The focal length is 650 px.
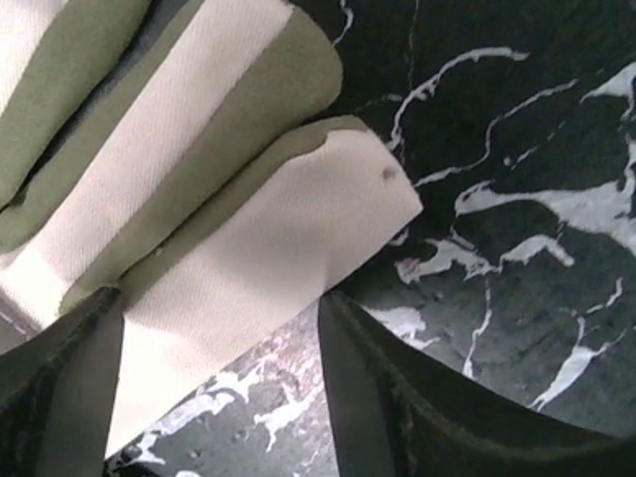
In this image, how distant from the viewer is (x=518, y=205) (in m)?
0.14

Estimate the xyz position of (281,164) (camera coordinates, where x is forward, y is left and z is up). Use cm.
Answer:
(12.5, 0.7, 1.4)

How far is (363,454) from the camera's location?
0.348 ft

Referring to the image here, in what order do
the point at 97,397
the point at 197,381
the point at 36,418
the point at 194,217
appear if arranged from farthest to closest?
1. the point at 197,381
2. the point at 194,217
3. the point at 97,397
4. the point at 36,418

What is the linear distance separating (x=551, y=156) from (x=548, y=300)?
0.108ft

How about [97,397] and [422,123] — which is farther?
[422,123]

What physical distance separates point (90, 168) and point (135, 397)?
2.51 inches

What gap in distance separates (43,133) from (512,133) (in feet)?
0.32

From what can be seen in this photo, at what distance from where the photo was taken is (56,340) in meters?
0.10

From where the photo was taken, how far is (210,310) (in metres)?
0.14

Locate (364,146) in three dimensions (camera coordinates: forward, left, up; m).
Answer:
(0.125, -0.009, 0.018)

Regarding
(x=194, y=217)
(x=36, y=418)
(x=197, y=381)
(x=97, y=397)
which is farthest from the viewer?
(x=197, y=381)

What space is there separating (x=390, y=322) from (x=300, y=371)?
2.6 cm

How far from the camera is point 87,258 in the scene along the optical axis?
136 mm

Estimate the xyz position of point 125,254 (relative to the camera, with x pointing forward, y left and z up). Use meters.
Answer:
(0.135, 0.042, -0.004)

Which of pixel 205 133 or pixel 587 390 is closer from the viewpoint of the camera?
pixel 205 133

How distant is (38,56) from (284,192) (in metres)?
0.06

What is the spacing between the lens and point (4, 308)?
0.15m

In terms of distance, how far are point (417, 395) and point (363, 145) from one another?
54 mm

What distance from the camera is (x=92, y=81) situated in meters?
0.13

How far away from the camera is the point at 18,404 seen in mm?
77

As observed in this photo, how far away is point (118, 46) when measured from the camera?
0.417ft

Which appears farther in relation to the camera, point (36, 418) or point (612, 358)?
point (612, 358)
